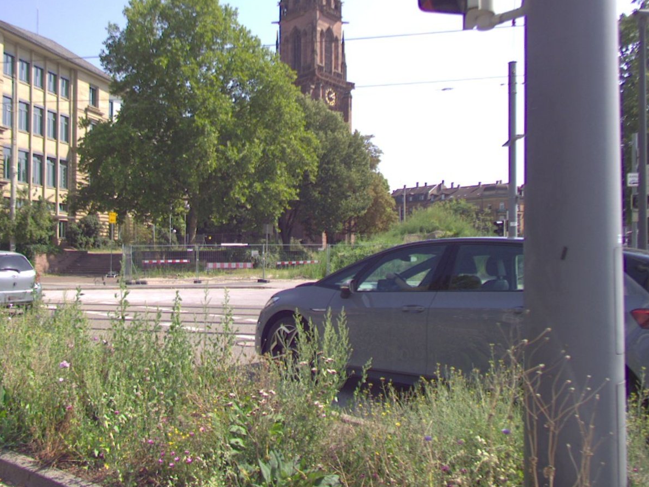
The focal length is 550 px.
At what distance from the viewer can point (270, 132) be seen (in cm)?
4172

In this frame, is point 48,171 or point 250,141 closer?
point 250,141

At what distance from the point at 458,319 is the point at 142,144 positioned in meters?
35.1

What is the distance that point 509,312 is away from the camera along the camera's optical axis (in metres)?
4.57

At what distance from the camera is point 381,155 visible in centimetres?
8033

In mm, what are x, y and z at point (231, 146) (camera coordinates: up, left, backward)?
(6352, 6292, -36311)

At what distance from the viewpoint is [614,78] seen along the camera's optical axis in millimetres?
2198

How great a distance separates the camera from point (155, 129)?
37.6 metres

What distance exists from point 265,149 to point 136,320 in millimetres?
28464

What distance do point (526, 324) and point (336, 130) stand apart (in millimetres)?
46255

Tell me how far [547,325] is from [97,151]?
34.6 metres

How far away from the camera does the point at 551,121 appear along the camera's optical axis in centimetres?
232

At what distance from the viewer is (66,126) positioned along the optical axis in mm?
50814

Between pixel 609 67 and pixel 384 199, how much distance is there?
72.7 metres

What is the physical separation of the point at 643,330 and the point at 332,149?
4447cm

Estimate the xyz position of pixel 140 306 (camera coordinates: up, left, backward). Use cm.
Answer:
(-177, 529, -1519)

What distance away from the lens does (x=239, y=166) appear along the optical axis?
126 feet

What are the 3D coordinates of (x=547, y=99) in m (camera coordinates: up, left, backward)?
(0.54, -0.85, -2.29)

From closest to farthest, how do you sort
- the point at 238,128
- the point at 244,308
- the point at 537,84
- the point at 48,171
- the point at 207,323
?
the point at 537,84
the point at 207,323
the point at 244,308
the point at 238,128
the point at 48,171

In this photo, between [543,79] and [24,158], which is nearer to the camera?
[543,79]

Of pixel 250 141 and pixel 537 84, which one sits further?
pixel 250 141

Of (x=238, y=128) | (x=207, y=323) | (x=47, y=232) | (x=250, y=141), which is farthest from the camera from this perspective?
(x=250, y=141)

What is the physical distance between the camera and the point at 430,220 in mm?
48588
